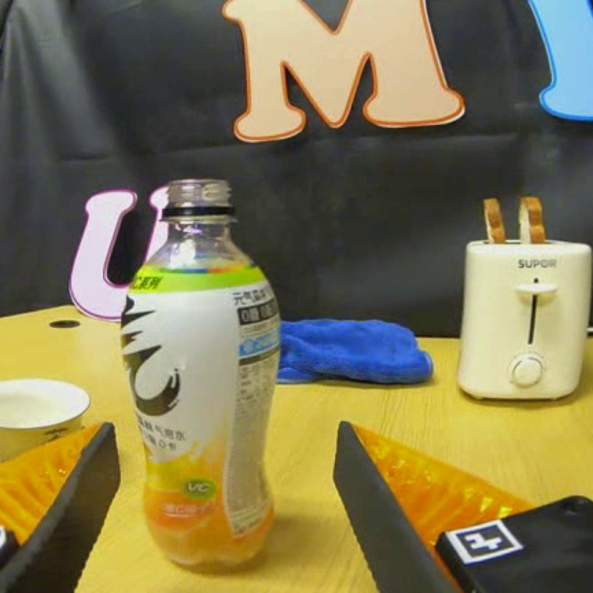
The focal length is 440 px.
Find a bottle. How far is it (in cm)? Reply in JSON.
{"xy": [201, 304], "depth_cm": 15.3}
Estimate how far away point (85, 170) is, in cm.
102.7
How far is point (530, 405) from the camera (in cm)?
34.7
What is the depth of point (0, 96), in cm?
124.1
